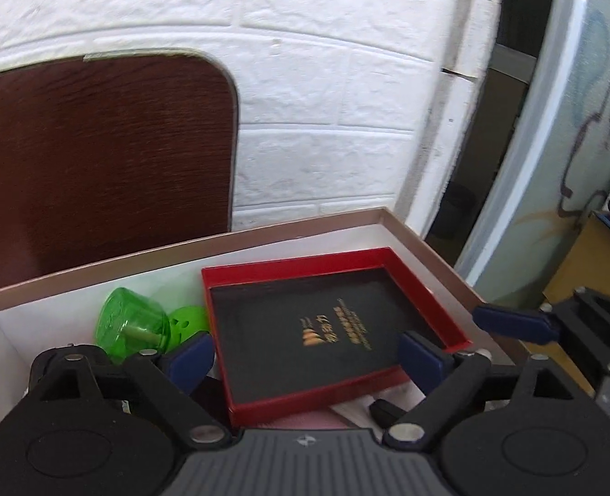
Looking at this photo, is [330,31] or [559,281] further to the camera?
[559,281]

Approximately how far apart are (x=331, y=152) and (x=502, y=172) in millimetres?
273

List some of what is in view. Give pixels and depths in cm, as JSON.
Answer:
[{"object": "brown board", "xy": [83, 163], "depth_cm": 16.3}, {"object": "large cardboard storage box", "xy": [83, 272], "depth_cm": 16.2}, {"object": "green plastic toy", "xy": [138, 325], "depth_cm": 16.6}]

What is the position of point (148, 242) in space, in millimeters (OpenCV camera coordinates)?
(-106, -4, 213)

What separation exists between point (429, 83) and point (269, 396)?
30.2 centimetres

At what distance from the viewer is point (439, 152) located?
32.4cm

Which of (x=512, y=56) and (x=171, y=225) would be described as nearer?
(x=171, y=225)

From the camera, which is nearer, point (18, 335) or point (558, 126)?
point (18, 335)

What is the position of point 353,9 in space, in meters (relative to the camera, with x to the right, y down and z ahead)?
(0.038, -0.186, 0.215)

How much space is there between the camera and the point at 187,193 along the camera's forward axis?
0.205m

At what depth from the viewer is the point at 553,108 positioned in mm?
329

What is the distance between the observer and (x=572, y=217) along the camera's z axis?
0.657 meters

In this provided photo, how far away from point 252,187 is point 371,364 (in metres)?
0.179

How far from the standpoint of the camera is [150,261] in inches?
7.27

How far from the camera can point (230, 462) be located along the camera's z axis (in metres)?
0.052

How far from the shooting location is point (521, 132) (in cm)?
36.2

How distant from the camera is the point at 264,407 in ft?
0.428

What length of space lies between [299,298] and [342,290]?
3.0 centimetres
